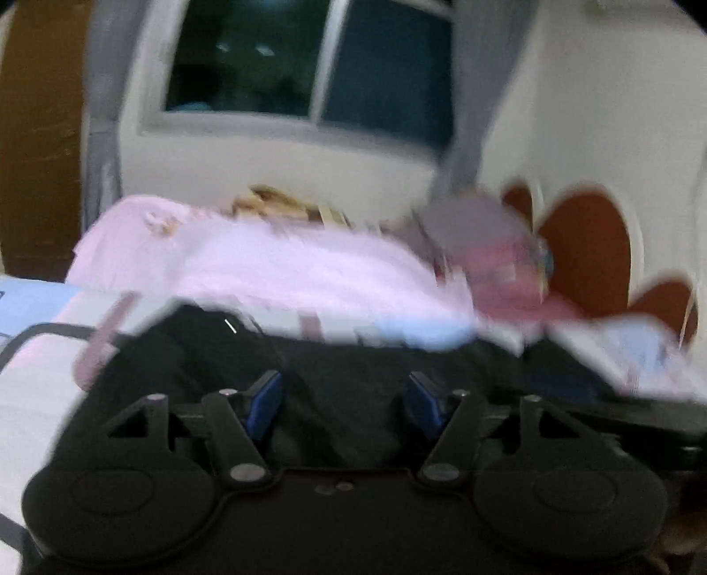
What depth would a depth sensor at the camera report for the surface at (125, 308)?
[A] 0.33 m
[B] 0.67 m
[A]
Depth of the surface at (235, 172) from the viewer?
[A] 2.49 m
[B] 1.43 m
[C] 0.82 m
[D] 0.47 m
[B]
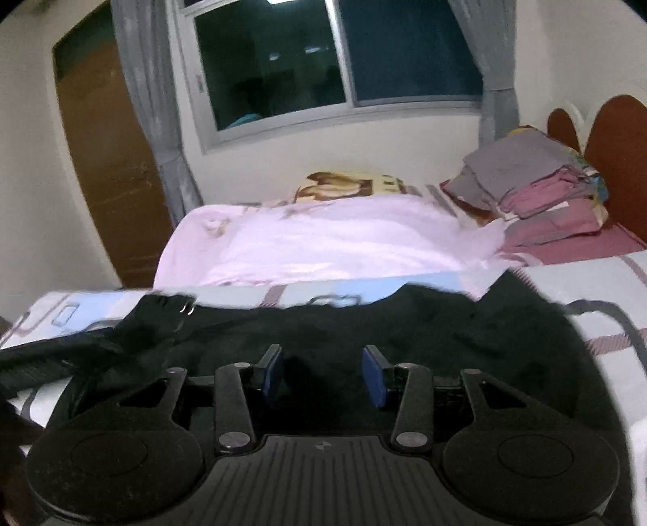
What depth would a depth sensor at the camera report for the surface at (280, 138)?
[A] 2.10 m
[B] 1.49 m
[B]
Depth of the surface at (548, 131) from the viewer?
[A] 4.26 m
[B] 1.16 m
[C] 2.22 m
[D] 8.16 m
[B]
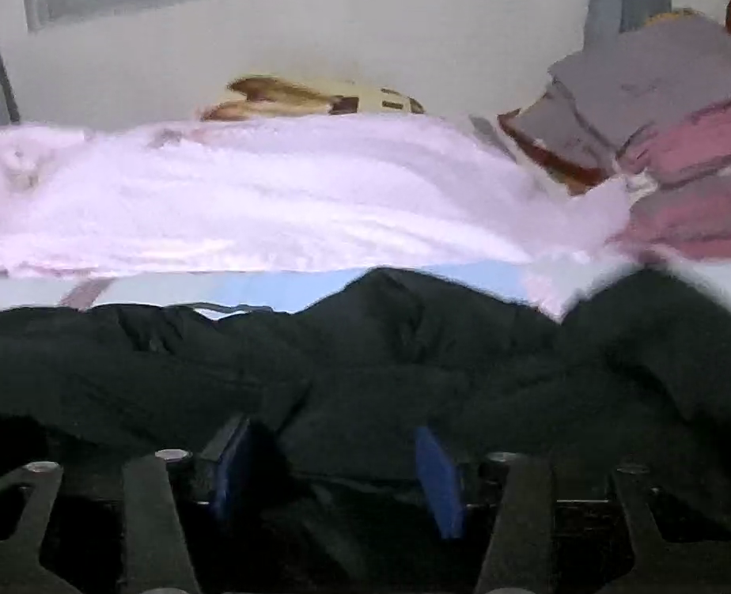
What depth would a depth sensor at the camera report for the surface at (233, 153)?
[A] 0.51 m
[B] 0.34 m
[A]
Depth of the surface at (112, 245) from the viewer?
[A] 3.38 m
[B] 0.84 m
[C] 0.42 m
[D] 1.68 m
[C]
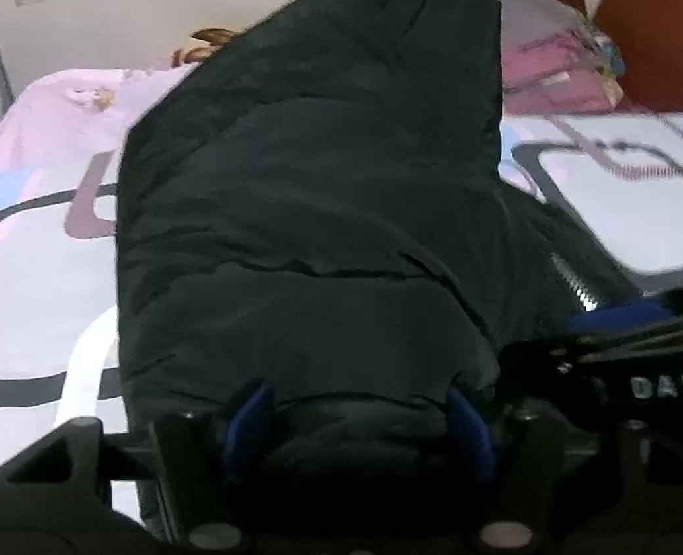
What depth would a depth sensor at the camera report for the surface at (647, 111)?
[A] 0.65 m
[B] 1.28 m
[B]
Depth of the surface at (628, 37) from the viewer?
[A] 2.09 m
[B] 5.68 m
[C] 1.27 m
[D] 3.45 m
[C]
